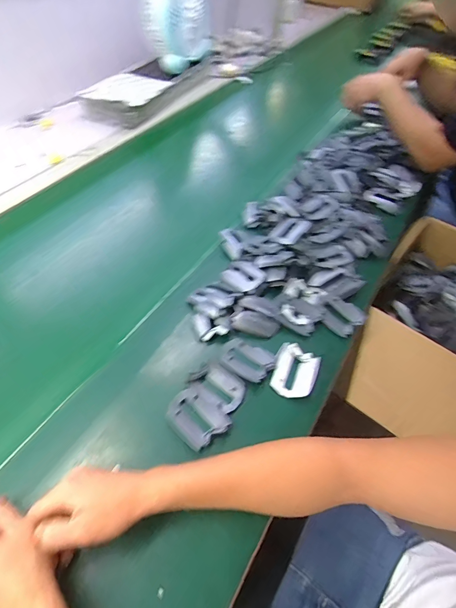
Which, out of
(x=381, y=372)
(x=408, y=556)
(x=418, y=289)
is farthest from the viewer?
(x=418, y=289)

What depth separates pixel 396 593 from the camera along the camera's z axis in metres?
0.425

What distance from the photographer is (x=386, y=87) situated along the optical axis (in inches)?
34.77

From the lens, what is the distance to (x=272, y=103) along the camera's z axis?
1741mm

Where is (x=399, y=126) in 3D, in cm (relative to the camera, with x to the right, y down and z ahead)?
(44.6, -46.2, 91.3)

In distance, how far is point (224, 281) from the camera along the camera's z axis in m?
0.606

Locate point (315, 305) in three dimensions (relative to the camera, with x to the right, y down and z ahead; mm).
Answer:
(148, 3, 596)

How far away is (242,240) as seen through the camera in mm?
674

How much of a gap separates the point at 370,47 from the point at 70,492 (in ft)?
6.133

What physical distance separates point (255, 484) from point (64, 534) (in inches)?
7.49

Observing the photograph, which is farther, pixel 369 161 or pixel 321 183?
pixel 369 161

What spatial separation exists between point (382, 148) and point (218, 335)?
709 millimetres

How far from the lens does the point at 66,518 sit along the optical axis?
340 mm

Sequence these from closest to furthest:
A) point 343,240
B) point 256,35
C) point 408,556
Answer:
point 408,556, point 343,240, point 256,35

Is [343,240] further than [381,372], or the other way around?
[343,240]

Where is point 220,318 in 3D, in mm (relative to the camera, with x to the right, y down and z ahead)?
(-11, 23, 545)

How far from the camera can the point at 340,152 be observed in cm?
86.9

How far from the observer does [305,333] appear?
578 millimetres

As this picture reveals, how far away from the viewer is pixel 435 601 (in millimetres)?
385

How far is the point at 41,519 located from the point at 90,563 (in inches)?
2.85

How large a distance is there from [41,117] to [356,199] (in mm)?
823

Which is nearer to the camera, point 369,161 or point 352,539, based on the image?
point 352,539

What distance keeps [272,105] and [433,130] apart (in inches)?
46.06
